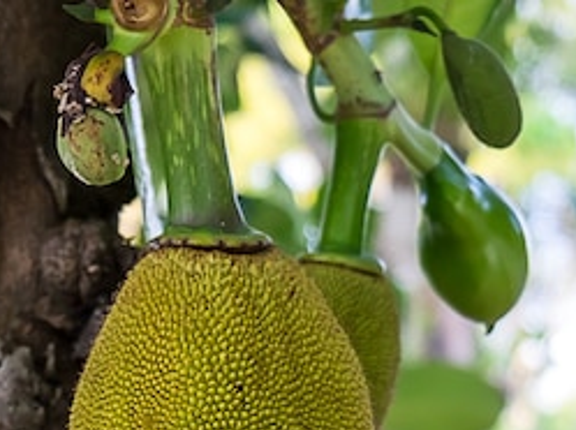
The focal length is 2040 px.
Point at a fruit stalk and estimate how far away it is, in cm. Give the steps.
Pixel: (183, 139)
Edges: (167, 28), (197, 241)
Apparent span = sqrt((197 - 167)^2 + (241 - 28)^2) = 215 px
True span ≈ 10.4 cm
Distance = focal length * true span / apparent span = 2040 * 10.4 / 215 = 98.7 cm
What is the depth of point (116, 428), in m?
0.955
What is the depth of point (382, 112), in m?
1.140
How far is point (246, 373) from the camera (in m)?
0.956
